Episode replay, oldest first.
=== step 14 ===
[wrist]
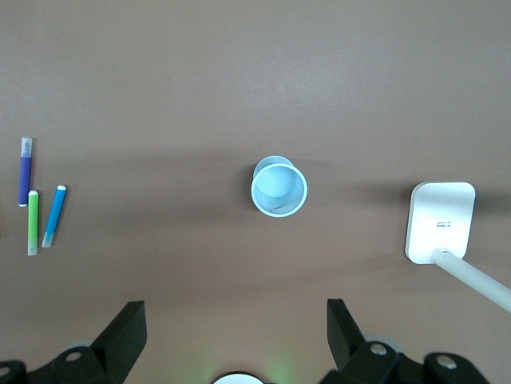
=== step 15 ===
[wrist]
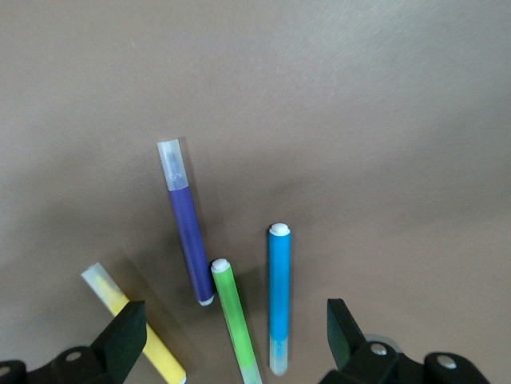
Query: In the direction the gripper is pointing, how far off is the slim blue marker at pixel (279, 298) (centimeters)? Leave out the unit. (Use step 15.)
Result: 7.4
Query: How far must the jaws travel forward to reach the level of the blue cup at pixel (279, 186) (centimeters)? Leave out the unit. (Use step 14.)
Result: 42.5
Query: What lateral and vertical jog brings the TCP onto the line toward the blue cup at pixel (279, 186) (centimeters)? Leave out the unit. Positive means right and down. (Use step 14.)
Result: 5.6, -2.3
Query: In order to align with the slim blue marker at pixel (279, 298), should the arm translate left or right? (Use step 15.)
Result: right
